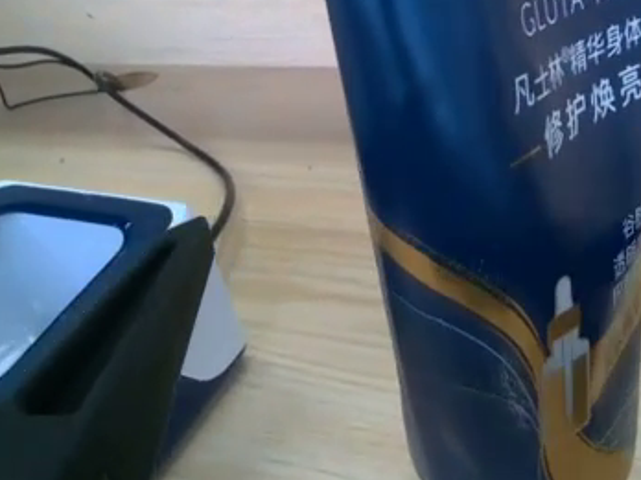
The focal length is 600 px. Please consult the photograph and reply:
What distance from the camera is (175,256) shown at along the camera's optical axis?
0.106 meters

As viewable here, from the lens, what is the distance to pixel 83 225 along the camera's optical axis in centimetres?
20.8

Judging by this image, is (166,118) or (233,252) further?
(166,118)

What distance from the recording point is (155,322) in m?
0.093

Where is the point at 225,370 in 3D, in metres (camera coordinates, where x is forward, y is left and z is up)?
(0.219, 0.033, -0.047)

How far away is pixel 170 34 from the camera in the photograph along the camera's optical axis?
1.756 ft

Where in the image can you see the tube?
(509,203)

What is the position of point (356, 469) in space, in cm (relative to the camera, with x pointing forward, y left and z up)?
(18.8, -1.2, -7.4)

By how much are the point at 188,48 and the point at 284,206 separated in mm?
270

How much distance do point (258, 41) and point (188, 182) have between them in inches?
7.39

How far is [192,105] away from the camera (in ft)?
1.522

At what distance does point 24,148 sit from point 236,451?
33.3 centimetres

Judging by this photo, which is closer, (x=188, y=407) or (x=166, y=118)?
(x=188, y=407)

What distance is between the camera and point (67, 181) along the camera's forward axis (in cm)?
39.8

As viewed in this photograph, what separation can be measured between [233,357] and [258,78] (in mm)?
316

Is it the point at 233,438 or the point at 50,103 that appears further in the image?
the point at 50,103

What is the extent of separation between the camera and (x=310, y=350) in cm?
23.6

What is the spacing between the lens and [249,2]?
1.585 feet
